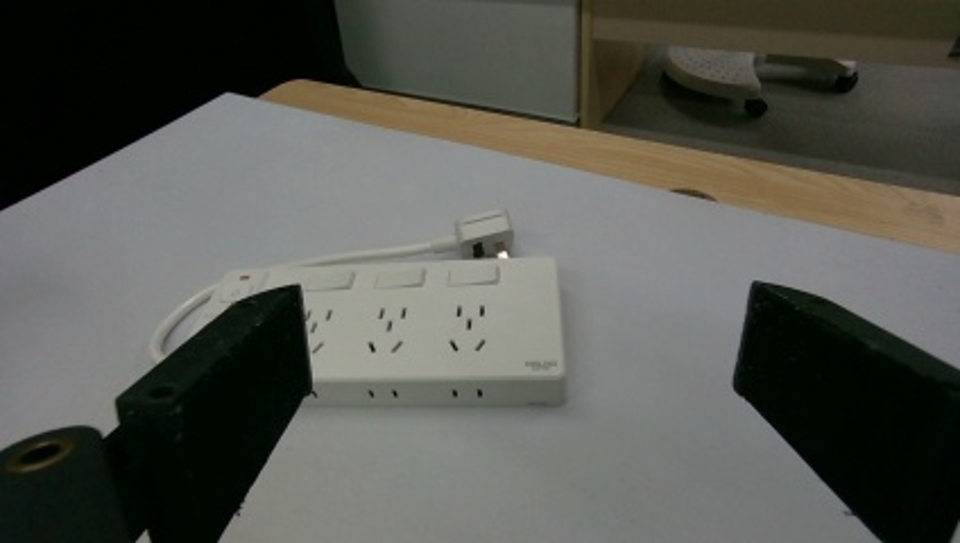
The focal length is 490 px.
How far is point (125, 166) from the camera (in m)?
0.50
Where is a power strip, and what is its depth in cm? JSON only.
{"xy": [435, 333], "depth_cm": 26.0}
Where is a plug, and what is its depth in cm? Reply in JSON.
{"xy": [485, 229], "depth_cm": 30.7}
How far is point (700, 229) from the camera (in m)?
0.33
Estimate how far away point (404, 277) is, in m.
0.29
